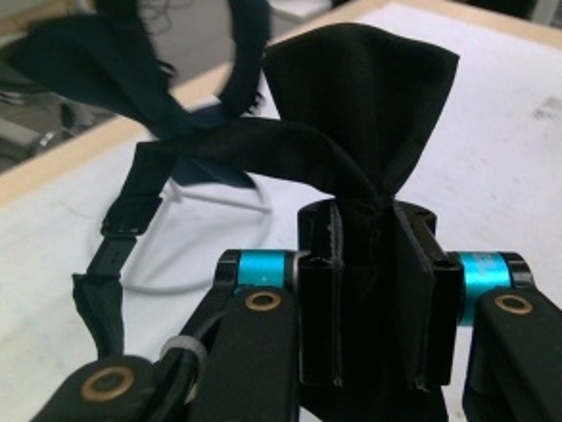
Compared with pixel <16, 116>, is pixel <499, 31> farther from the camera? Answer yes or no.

No

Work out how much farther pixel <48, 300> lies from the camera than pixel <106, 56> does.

139 mm

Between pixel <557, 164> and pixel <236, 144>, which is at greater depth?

Pixel <557, 164>

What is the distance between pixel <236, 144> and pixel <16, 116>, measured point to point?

1829 mm

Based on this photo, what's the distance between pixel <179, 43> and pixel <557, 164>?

2035 mm

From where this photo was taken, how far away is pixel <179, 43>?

2083 mm

